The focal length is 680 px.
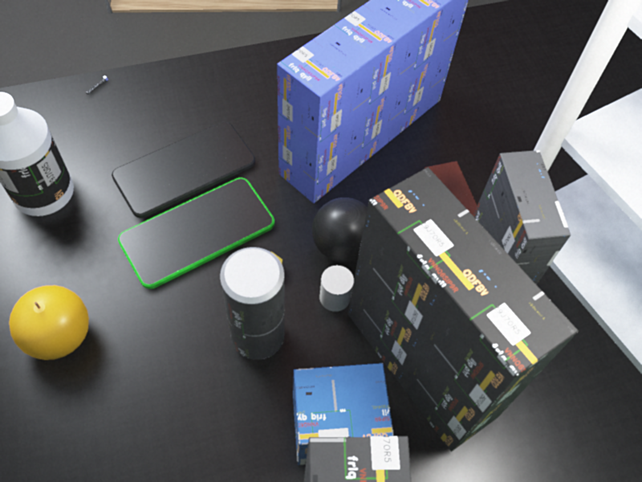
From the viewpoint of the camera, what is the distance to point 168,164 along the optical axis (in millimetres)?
769

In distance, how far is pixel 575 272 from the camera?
2.356 ft

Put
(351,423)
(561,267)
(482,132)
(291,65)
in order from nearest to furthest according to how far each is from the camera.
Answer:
1. (351,423)
2. (291,65)
3. (561,267)
4. (482,132)

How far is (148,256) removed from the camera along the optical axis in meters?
0.71

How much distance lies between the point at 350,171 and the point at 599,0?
47.9 cm

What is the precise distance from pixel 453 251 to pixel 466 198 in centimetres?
26.1

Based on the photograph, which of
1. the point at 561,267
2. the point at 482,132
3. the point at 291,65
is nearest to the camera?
the point at 291,65

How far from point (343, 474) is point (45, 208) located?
46.5 centimetres

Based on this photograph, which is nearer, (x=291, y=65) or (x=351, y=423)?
(x=351, y=423)

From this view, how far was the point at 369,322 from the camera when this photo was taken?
0.65 meters

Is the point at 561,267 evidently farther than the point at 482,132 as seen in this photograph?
No

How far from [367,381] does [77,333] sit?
0.27m

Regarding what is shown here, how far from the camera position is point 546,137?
0.63 metres

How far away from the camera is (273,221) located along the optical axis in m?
0.74

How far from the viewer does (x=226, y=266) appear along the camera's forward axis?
0.56 metres

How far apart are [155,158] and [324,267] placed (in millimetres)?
234

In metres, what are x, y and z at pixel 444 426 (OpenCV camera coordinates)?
(0.111, 0.166, 0.609)

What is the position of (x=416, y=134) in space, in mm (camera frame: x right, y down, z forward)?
(115, -128, 818)

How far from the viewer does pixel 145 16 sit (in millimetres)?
1942

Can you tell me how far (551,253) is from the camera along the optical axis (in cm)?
57.6

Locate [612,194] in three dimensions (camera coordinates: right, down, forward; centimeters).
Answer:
(25.9, -4.1, 60.2)

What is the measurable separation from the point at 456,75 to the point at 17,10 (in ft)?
5.08

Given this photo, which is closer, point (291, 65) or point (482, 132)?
point (291, 65)
